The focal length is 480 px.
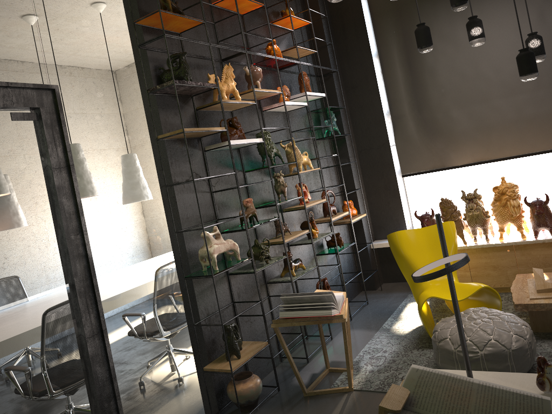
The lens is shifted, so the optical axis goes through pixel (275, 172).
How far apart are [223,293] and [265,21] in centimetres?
287

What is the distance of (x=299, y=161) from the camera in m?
4.68

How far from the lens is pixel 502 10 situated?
5.13m

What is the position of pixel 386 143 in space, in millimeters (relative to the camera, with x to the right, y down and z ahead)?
(1377, -358, 5926)

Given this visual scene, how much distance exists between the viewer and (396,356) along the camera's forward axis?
12.7ft

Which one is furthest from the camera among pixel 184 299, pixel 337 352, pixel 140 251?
pixel 337 352

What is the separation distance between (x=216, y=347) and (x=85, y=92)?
6.70 ft

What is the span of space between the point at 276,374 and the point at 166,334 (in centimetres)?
97

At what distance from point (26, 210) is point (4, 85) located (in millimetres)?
685

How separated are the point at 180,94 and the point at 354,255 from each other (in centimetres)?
326

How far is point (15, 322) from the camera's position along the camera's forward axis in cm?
246

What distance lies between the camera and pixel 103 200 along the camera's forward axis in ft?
9.87

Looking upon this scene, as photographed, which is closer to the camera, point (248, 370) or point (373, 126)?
point (248, 370)

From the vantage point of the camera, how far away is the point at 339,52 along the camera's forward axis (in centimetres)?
612

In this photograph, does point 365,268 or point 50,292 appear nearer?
point 50,292

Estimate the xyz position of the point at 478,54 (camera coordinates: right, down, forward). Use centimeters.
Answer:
(225, -131, 530)

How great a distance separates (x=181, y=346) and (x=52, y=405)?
38.2 inches

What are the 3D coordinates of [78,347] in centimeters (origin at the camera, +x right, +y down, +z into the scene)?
(-113, 100, 273)

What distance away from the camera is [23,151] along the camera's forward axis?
2.65 m

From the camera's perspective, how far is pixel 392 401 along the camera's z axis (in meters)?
1.31

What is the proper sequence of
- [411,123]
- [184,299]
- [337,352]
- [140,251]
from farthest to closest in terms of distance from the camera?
[411,123] > [337,352] > [184,299] > [140,251]

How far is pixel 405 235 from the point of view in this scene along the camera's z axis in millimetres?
4499

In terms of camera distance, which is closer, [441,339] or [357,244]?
[441,339]
